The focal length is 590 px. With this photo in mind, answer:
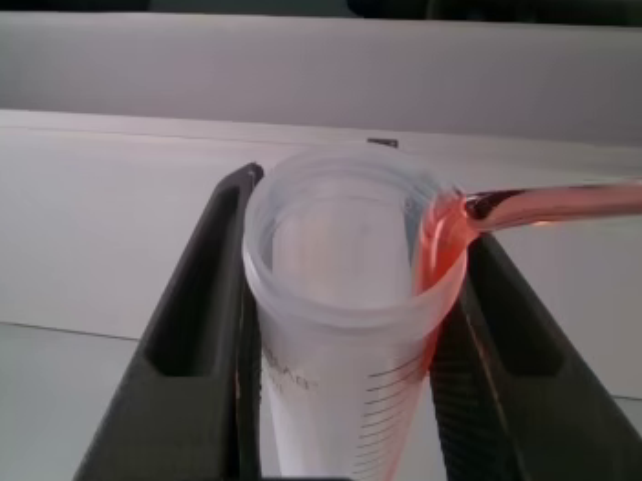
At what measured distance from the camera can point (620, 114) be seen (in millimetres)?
981

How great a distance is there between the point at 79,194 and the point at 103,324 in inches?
11.09

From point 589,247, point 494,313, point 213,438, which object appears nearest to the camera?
point 213,438

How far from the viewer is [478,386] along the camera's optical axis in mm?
85

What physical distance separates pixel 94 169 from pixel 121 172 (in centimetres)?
4.5

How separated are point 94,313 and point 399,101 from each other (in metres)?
0.667

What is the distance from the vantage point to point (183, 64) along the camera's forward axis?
103.3 centimetres

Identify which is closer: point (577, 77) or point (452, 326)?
point (452, 326)

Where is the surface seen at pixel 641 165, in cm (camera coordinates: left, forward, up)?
(-40.9, 78.2, 9.7)

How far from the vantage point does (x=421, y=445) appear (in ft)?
3.206

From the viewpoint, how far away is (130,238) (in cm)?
95.0

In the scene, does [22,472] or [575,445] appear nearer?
[575,445]

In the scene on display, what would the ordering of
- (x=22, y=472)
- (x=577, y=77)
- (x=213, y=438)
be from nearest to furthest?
(x=213, y=438) → (x=577, y=77) → (x=22, y=472)

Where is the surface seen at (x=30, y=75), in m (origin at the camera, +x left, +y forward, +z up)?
(0.557, 1.079, 0.315)

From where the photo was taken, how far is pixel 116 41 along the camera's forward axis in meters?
1.027

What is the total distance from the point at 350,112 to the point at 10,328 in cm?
77.4

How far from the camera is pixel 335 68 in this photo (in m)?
1.005

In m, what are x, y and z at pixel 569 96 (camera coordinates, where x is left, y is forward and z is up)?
(-0.403, 0.979, 0.236)

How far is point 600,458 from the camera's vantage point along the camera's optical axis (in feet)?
0.235

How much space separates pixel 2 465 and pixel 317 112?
2.843 feet

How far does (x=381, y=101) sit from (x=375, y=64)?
2.48 inches

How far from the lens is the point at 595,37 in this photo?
0.943 metres

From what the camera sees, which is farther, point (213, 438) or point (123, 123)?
point (123, 123)
